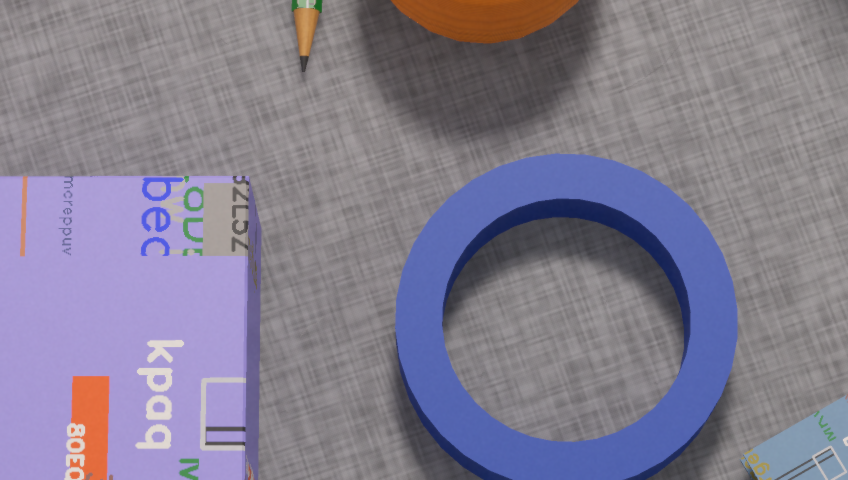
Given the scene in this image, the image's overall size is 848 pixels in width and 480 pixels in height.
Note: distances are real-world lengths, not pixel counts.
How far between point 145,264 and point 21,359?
4.5cm

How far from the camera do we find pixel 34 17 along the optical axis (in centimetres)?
93.0

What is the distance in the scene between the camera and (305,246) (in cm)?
91.2

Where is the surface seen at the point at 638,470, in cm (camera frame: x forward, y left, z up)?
(87.1, -6.5, -6.9)

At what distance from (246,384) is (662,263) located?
147 mm

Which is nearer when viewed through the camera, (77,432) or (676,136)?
(77,432)

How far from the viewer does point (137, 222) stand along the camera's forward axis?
33.30 inches

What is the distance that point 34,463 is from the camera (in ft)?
2.720

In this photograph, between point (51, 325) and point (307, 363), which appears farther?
point (307, 363)

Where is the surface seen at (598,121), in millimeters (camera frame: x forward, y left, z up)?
(922, -56, 38)

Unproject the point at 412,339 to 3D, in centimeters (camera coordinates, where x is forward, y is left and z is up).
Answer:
(88.1, 0.4, -3.0)

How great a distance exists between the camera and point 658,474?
89.5cm

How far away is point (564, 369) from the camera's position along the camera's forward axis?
903 millimetres

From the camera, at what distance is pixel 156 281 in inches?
33.13

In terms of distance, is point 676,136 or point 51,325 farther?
point 676,136

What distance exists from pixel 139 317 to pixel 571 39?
180 mm

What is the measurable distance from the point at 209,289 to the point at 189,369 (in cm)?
2.4

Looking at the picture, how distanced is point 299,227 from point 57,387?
0.372ft

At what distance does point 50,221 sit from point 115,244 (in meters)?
0.020

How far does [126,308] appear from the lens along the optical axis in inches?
33.06

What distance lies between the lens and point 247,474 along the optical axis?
0.841 m
